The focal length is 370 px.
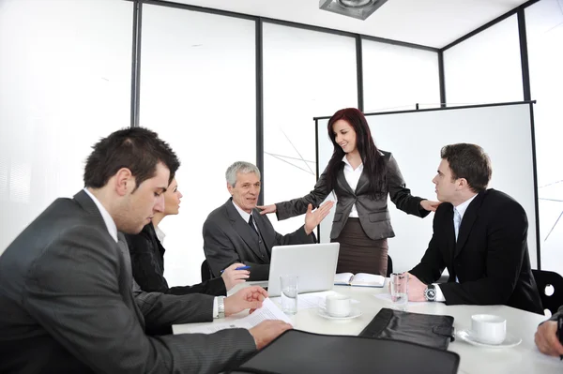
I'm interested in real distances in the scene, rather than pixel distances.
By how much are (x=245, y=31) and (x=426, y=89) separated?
8.23ft

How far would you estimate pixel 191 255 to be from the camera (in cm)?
394

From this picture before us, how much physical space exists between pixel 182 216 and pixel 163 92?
4.28 feet

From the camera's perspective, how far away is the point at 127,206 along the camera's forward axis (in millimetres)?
1022

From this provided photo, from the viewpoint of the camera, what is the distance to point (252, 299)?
53.4 inches

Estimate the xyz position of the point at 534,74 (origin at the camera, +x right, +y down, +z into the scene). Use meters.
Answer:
(2.58, -1.15, 3.82)

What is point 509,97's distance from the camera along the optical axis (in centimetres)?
408

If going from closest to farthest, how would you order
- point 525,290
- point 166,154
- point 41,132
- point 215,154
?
point 166,154 < point 525,290 < point 41,132 < point 215,154

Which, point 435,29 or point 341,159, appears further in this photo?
point 435,29

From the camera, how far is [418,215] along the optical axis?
101 inches

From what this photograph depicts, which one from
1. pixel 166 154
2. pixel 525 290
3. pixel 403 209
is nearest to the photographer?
pixel 166 154

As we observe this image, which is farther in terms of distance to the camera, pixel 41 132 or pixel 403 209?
pixel 41 132

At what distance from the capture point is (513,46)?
406cm

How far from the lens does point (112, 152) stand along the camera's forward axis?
102 cm

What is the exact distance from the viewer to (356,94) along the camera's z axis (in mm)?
4703

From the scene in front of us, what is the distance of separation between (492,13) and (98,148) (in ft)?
15.2

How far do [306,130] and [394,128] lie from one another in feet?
3.32

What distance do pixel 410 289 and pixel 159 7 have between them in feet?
12.4

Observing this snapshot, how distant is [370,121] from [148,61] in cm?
244

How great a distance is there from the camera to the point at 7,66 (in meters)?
3.29

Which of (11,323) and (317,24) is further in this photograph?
(317,24)

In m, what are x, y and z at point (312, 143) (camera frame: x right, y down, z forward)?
(0.38, -0.52, 4.48)

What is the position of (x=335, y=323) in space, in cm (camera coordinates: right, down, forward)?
(18, 45, 122)
